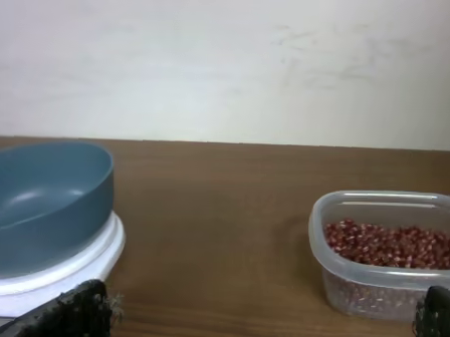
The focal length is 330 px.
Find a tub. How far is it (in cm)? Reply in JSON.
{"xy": [412, 291], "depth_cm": 24.4}
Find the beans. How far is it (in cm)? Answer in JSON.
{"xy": [398, 246], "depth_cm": 31.1}
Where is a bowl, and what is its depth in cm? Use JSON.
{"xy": [31, 205], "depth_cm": 36.2}
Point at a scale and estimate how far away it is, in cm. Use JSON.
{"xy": [81, 263], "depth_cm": 29.9}
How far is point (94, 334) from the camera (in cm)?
8.8
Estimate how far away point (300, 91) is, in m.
0.580
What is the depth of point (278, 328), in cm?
28.1
